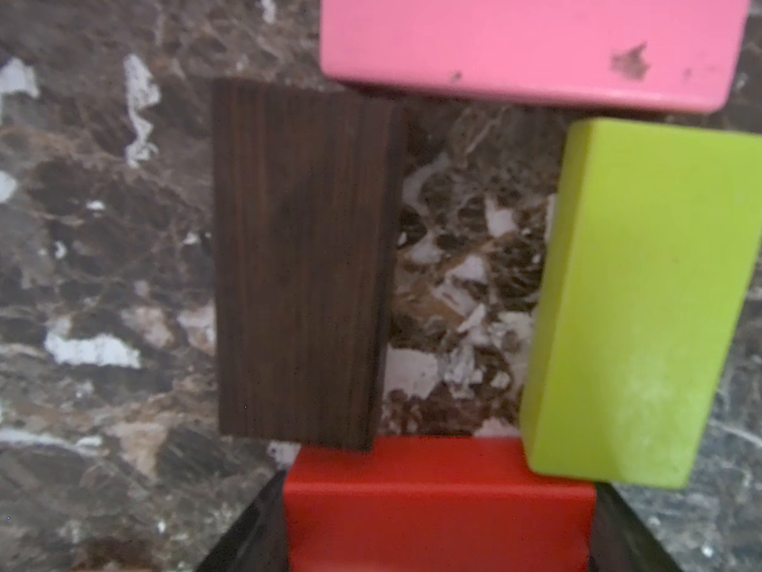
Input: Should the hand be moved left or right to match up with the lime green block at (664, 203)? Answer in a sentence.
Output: The lime green block at (664, 203) lies to the gripper's right.
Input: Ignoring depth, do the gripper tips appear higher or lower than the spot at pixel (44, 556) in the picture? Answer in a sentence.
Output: The gripper tips are higher in the picture.
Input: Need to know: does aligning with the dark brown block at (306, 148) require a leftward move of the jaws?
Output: yes
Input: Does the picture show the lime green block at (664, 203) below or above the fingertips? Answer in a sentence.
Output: The lime green block at (664, 203) appears above the fingertips in the picture.
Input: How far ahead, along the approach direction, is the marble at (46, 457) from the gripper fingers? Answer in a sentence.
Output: The fingertips would come level with the marble at (46, 457) after a forward move of 0.6 cm.
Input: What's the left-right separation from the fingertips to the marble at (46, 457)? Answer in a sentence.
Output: In the left-right direction, the marble at (46, 457) is displaced from the claw by 9.4 cm left.
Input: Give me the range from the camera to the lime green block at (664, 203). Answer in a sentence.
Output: The depth of the lime green block at (664, 203) is 6.5 cm.
